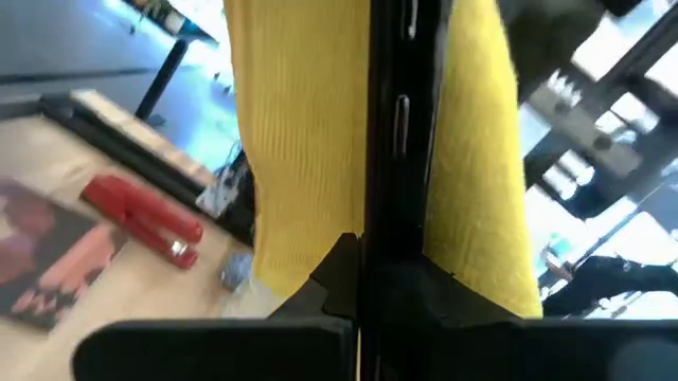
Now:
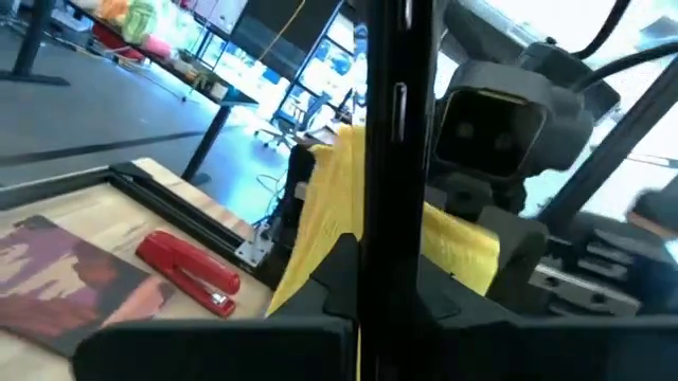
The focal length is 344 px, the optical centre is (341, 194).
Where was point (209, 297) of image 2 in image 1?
[167, 248]
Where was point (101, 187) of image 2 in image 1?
[32, 120]
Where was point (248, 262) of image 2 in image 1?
[210, 211]
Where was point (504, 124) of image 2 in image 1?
moved
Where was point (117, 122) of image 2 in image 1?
[52, 48]
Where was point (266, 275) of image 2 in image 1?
[229, 223]
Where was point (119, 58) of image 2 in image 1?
out of view
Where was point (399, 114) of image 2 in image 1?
moved
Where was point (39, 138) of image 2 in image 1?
out of view
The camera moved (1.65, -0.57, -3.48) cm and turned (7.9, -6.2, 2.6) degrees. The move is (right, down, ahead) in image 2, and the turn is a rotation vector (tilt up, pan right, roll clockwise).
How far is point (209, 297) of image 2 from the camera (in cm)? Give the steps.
Match in image 1: (167, 248)
Lens distortion: small
With the camera's turn undone = (167, 248) rotated by (-7.9, 6.2, -2.6) degrees = (210, 301)
Disparity in y = 301 − 297 = 4 px, too small to triangulate
Estimated depth ≈ 57.1 cm
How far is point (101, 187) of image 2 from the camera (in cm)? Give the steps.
Match in image 1: (32, 120)
Lens distortion: small
With the camera's turn undone = (32, 120) rotated by (-7.9, 6.2, -2.6) degrees = (96, 184)
Disparity in x = 96 − 101 = -5 px, too small to triangulate
Estimated depth ≈ 66.8 cm
